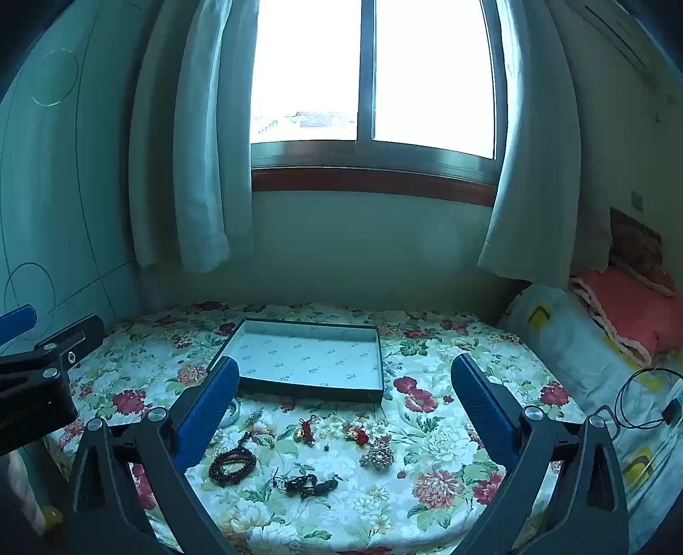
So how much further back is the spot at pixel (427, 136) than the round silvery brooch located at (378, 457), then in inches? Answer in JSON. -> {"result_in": 18.9}
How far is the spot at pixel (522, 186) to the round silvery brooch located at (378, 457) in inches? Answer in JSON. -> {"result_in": 27.5}
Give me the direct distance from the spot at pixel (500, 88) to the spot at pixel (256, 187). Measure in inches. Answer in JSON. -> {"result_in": 38.3}
